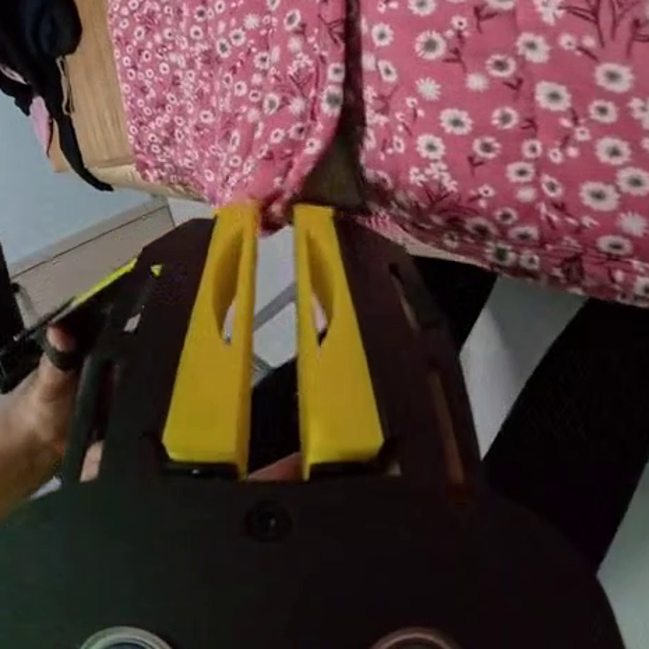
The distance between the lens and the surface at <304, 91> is 5 inches.
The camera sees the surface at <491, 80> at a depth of 4 inches.
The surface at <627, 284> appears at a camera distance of 5 inches.
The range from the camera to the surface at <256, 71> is 6 inches.
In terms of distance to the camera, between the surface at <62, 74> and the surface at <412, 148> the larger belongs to the surface at <62, 74>.
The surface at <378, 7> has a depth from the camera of 4 inches.
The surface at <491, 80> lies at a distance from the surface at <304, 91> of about 3 inches.
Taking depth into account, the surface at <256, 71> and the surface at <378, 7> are 3 inches apart.
